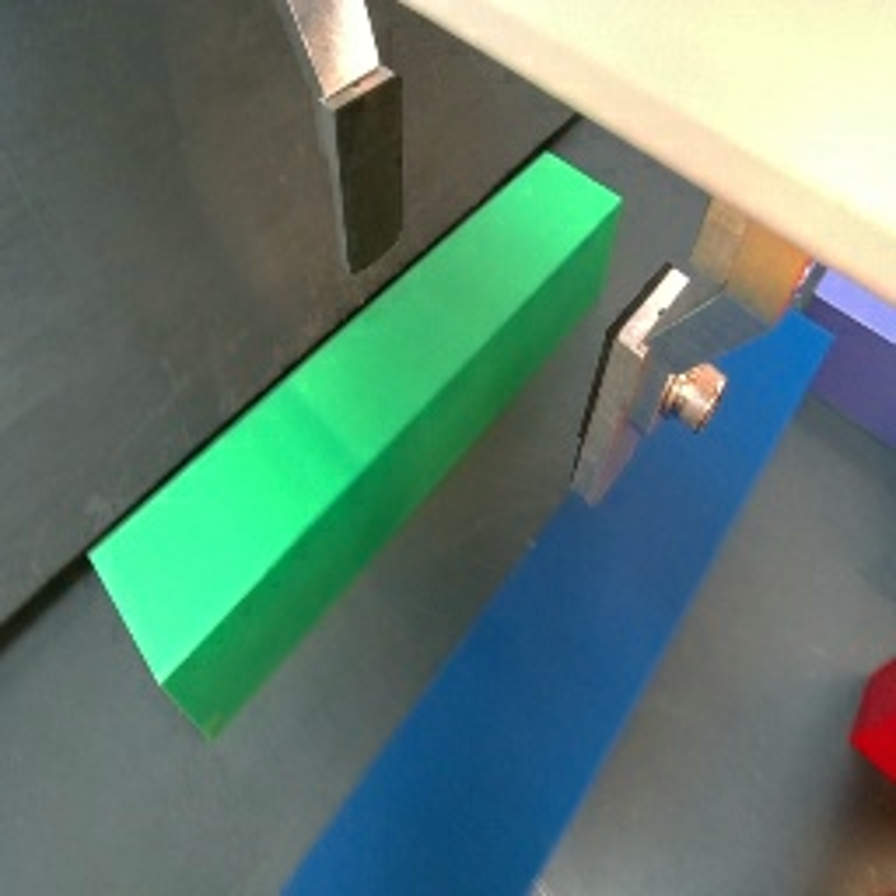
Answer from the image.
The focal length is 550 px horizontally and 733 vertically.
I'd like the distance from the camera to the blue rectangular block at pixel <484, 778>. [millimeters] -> About 117 mm
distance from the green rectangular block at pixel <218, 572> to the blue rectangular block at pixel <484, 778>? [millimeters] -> About 75 mm
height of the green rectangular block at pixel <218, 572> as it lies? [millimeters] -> About 37 mm
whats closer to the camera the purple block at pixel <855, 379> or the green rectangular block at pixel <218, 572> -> The green rectangular block
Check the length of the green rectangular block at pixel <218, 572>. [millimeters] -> About 197 mm
